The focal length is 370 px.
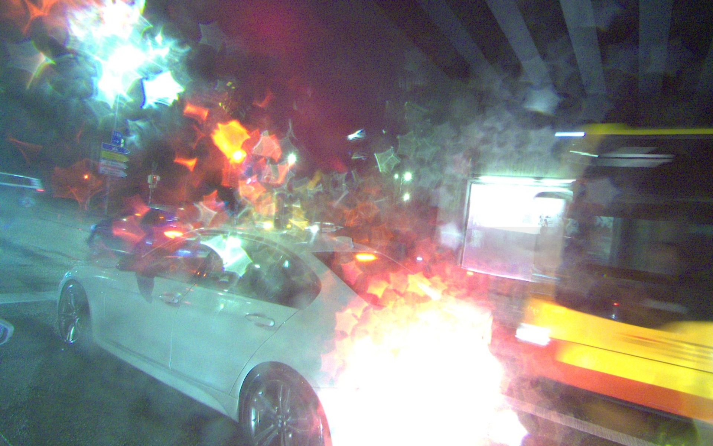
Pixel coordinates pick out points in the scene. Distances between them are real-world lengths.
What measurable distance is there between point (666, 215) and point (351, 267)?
2994 millimetres

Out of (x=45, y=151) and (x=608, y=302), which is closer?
(x=608, y=302)

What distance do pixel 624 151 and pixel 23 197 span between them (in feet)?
98.0

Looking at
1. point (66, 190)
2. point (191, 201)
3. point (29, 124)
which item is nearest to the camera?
point (66, 190)

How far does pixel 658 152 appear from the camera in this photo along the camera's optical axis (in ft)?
11.4

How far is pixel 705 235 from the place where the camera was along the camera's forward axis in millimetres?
3574

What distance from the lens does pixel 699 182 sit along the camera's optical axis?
3278 mm

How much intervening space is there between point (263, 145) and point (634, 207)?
62.1m

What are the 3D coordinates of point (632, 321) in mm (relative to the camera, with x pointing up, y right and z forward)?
(-802, 2586, 3454)

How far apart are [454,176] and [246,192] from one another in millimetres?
6902

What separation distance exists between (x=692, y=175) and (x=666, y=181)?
0.19 m

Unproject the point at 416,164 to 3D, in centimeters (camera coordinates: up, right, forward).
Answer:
(666, 591, 3699)

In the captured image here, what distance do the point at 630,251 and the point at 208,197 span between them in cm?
5442

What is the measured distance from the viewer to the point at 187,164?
134 feet

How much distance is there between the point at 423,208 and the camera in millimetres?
17249

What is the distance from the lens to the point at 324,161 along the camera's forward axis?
2873 cm

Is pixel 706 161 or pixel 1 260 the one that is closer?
pixel 706 161

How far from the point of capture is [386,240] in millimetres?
15187

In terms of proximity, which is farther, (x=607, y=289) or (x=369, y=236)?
(x=369, y=236)

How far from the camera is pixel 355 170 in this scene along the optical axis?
97.7ft

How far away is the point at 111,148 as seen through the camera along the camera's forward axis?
79.6 feet

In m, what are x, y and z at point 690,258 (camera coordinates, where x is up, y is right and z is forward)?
(-0.22, 3.07, 3.39)

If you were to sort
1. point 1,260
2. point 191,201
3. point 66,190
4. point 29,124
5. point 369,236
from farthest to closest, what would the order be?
point 29,124 → point 191,201 → point 66,190 → point 369,236 → point 1,260
